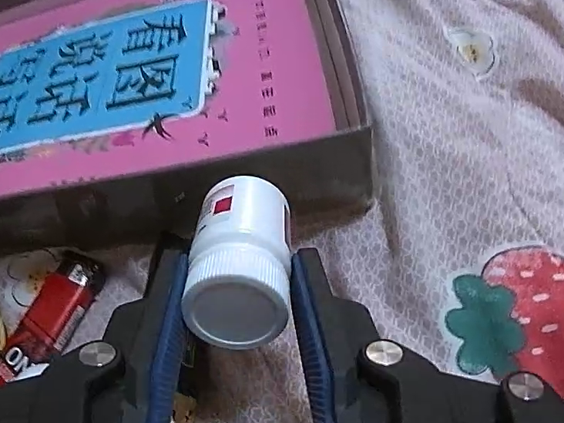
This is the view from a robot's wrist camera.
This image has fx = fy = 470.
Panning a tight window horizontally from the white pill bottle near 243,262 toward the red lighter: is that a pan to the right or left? left
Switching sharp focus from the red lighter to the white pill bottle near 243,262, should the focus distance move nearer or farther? nearer
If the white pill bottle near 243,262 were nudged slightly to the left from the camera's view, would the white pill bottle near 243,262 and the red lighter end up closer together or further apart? closer together
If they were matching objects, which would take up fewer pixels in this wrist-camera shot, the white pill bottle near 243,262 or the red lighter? the red lighter
